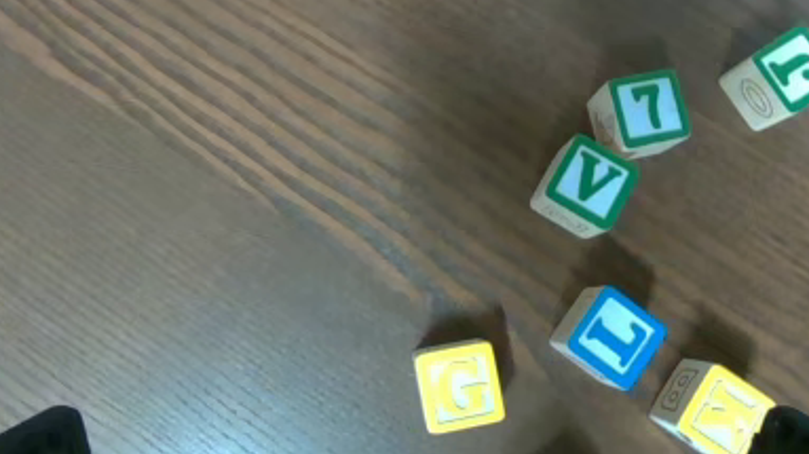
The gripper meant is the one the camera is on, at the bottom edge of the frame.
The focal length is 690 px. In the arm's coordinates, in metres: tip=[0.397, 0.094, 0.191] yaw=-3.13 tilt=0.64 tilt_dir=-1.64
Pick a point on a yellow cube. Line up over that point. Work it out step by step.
Yellow cube: pixel (455, 366)
Where the gripper would land: (382, 367)
Offset right in the image ≈ 0.027 m
Offset up in the image ≈ 0.003 m
Image right, in the arm's axes = (cos(yaw), sin(yaw)) = (cos(-3.13), sin(-3.13)) = (-1.000, -0.012)
Image up, in the arm's axes = (-sin(yaw), cos(yaw)) = (0.012, -1.000)
Move = offset right * image right + offset up * image up = 0.027 * (-1.000, -0.012) + 0.003 * (0.012, -1.000) = (-0.027, -0.003) m
Goal = tip + move = (0.397, 0.094) + (-0.027, -0.003) = (0.370, 0.091) m
Length of the move = sqrt((-0.027)^2 + (-0.003)^2) = 0.027 m
Lined up before moving (within 0.02 m)? 0.027 >= 0.02, so no
